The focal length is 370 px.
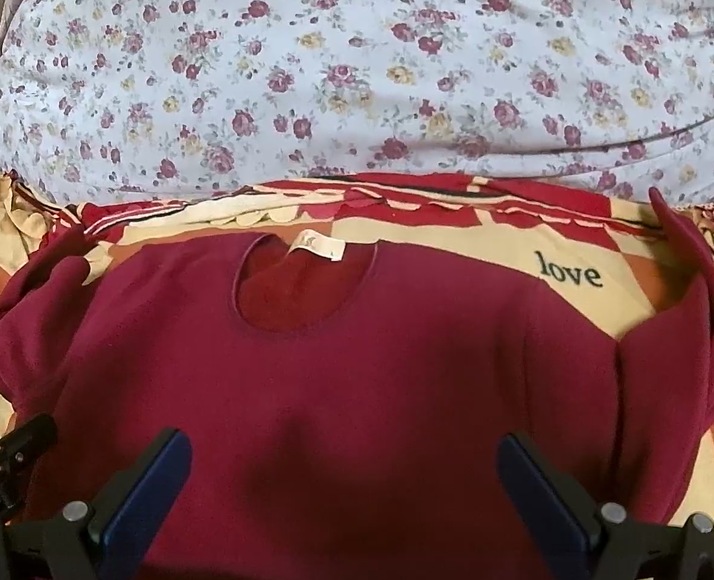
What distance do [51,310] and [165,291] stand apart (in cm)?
10.2

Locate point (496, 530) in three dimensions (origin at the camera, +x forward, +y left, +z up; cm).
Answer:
(12.0, -5.9, -9.6)

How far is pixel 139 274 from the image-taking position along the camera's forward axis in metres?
0.272

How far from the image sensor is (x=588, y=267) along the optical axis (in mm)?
239

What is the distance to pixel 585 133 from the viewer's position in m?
0.285

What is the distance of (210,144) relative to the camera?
0.366 m

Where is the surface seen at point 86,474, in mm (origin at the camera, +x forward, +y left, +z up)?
(148, 153, -100)

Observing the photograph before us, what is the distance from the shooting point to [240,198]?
368 millimetres

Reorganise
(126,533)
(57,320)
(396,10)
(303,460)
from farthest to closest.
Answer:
(396,10)
(57,320)
(303,460)
(126,533)

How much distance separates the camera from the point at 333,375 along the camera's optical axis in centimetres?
19.1

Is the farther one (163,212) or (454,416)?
(163,212)

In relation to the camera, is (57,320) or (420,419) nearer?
(420,419)

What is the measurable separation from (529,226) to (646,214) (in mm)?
153

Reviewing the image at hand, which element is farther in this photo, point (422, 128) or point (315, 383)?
point (422, 128)

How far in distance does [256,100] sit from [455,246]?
9.99 inches

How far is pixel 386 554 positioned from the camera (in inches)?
4.73

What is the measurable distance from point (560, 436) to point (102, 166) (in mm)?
561

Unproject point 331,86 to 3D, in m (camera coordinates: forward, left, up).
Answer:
(0.323, 0.023, 0.201)

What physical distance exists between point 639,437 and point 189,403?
0.231m

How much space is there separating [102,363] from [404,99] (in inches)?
13.12

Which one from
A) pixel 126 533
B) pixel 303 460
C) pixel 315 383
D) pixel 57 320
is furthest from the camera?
pixel 57 320

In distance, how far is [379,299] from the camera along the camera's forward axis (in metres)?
0.225

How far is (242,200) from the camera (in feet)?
1.197
